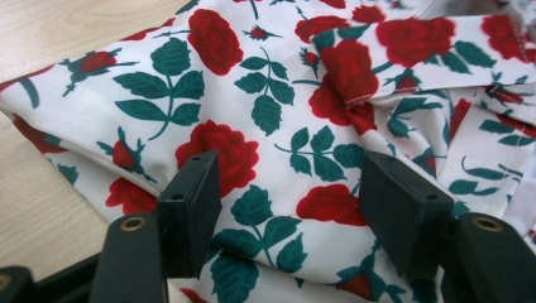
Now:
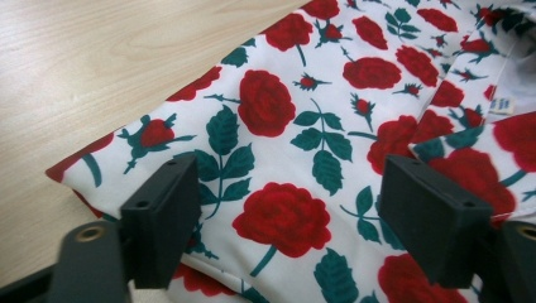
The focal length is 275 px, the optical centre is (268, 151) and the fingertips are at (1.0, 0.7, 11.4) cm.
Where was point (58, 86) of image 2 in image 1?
[10, 53]
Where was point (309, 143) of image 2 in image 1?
[252, 86]
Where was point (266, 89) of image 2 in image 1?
[215, 28]
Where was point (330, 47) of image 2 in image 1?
[285, 5]
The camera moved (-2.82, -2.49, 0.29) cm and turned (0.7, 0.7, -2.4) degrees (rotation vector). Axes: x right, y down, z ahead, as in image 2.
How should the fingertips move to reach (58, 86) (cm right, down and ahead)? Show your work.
In image 1: (10, 53)
Lens distortion: small
Without the rotation = (10, 53) rotated by (-0.7, -0.7, 2.4) degrees = (9, 45)
Parallax in x = 9 − 58 = -49 px
Pixels from centre = 9 − 268 = -259 px
Depth = (focal length × move right − pixels from centre × move ahead) ÷ parallax = (275 × (-2.82) − (-259) × 0.29) ÷ (-49) = (-775.5 − (-75.11)) ÷ (-49) = -700.39 ÷ (-49) = 14.3 cm
Right of the camera = (x − centre x) × depth ÷ focal length = (58 − 268) × 14.3 ÷ 275 = -10.9 cm
Down from the camera = (y − centre y) × depth ÷ focal length = (86 − 151) × 14.3 ÷ 275 = -3.4 cm
From the fingertips = (right, down, depth) − fingertips = (-10.9, -3.4, 14.3) − (1.0, 0.7, 11.4) = (-11.9, -4.1, 2.9) cm
Between the fingers? no
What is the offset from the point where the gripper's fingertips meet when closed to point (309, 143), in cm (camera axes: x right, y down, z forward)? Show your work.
In image 1: (252, 86)
Lens distortion: small
Without the rotation = (252, 86) rotated by (-0.7, -0.7, 2.4) degrees = (251, 89)
Parallax in x = 251 − 309 = -58 px
Pixels from centre = 251 − 268 = -17 px
Depth = (focal length × move right − pixels from centre × move ahead) ÷ parallax = (275 × (-2.82) − (-17) × 0.29) ÷ (-58) = (-775.5 − (-4.93)) ÷ (-58) = -770.57 ÷ (-58) = 13.3 cm
Right of the camera = (x − centre x) × depth ÷ focal length = (309 − 268) × 13.3 ÷ 275 = 2.0 cm
Down from the camera = (y − centre y) × depth ÷ focal length = (143 − 151) × 13.3 ÷ 275 = -0.4 cm
From the fingertips = (right, down, depth) − fingertips = (2.0, -0.4, 13.3) − (1.0, 0.7, 11.4) = (1.0, -1.1, 1.9) cm
Between the fingers? no
